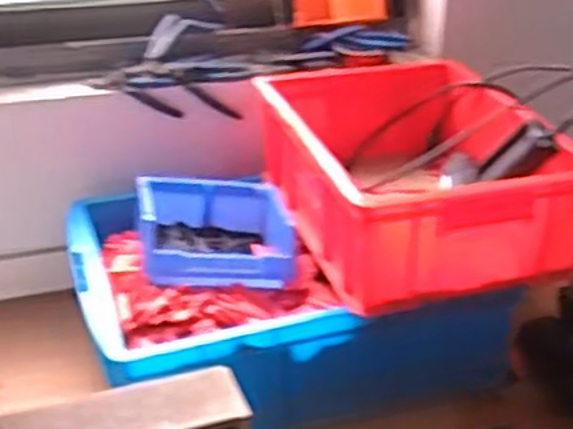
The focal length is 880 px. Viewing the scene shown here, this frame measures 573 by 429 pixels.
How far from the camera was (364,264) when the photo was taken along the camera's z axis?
91.8 cm

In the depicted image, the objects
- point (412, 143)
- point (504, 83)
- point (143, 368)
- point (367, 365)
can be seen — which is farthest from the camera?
point (412, 143)

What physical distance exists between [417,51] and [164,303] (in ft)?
1.916

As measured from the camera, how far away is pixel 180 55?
1217 mm

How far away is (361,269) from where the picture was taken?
0.926m

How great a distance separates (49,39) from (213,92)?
23.1cm

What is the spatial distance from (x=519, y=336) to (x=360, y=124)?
0.359 m

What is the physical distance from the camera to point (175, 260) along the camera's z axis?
101.9 centimetres

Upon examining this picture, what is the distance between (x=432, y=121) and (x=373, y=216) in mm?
400

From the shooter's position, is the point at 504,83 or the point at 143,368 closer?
the point at 143,368

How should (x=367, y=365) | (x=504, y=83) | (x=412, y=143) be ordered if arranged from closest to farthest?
(x=367, y=365) < (x=504, y=83) < (x=412, y=143)

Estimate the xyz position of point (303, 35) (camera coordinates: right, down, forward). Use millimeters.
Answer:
(24, -260, 1290)

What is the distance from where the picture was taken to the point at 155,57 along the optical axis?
1202mm

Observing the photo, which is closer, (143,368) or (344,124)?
(143,368)

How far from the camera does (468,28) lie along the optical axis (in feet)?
4.108

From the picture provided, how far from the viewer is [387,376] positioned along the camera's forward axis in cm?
101.6

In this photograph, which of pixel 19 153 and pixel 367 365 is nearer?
pixel 367 365

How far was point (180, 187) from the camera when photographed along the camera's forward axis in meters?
1.137

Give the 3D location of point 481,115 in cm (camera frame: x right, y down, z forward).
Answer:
(26.2, -13.3, 117.8)

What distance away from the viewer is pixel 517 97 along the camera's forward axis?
1.112 metres

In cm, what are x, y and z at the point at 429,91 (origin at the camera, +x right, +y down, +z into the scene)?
(20.3, -17.5, 125.0)

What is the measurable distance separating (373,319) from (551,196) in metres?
0.232

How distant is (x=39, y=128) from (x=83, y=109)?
61 millimetres
